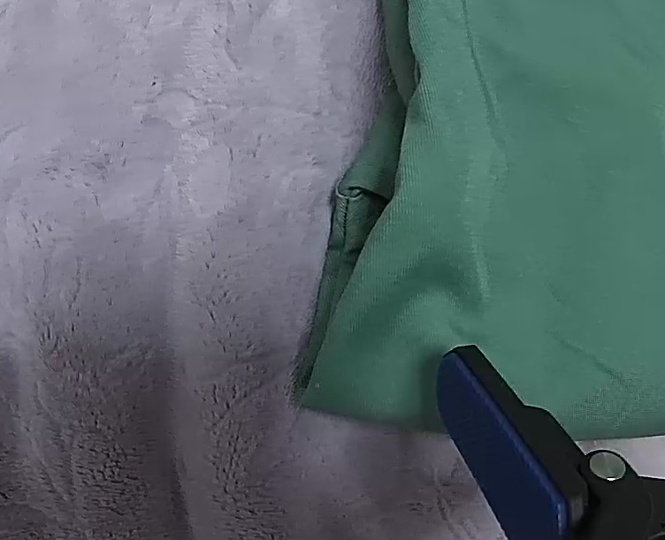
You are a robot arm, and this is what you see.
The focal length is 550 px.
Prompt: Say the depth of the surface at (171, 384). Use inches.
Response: 5.3

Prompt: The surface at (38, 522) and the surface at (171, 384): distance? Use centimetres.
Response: 5.6

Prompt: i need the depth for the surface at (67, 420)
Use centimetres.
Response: 12.7

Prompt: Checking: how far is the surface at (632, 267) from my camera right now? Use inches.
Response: 5.9

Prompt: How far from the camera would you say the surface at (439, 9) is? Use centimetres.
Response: 13.1

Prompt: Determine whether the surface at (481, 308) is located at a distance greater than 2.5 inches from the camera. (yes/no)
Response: yes

